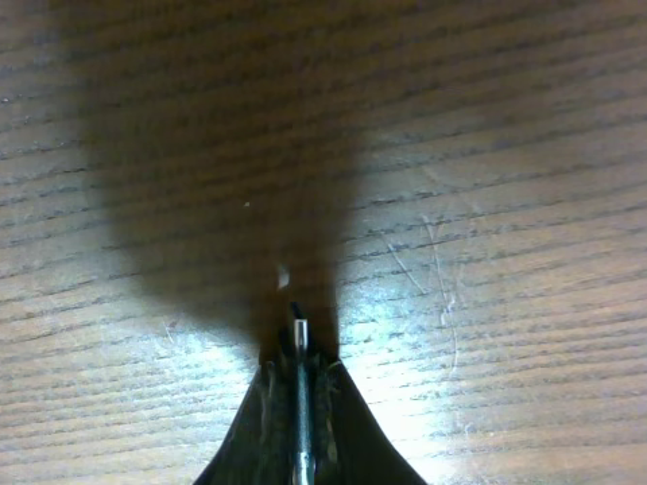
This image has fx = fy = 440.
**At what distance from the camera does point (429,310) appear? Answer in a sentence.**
It's 84 mm away.

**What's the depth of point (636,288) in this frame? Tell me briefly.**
Maybe 86 mm.

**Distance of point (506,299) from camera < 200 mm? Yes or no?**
yes

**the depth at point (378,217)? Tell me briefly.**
73 mm from the camera.

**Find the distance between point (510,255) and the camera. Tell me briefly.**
Somewhere near 80 mm.

